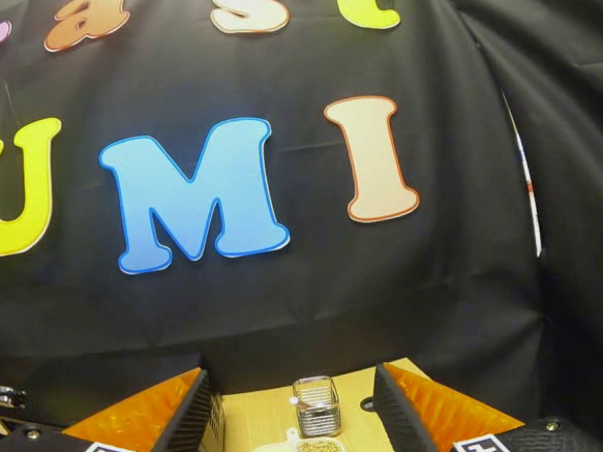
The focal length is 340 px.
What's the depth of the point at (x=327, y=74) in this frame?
Around 25.3 inches.
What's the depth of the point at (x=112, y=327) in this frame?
Around 22.7 inches.
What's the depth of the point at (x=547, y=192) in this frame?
Around 24.3 inches.
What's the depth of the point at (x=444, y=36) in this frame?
Around 26.7 inches.
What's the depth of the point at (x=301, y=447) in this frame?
Around 17.8 inches.
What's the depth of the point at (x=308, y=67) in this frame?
Around 25.0 inches.
